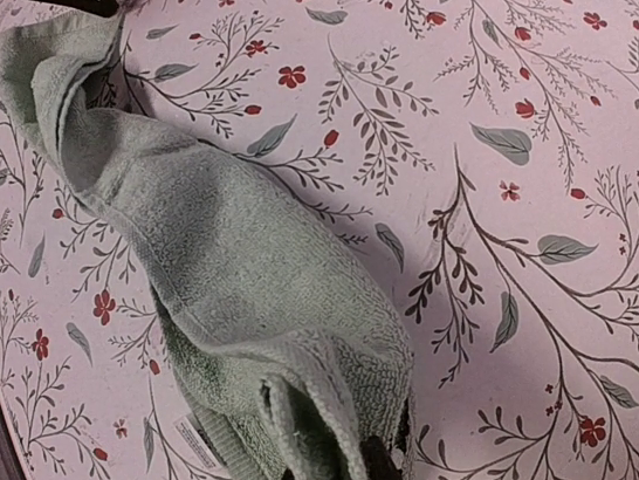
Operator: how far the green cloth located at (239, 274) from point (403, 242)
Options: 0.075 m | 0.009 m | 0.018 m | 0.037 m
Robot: 0.075 m
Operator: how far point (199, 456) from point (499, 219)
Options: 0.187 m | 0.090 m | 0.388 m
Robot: 0.187 m
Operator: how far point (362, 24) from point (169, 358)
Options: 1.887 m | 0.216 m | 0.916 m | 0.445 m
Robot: 0.216 m
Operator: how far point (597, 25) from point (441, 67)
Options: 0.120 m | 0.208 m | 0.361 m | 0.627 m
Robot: 0.120 m
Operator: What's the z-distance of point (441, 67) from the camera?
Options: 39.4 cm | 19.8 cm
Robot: 19.8 cm
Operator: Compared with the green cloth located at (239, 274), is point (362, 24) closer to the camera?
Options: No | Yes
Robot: No
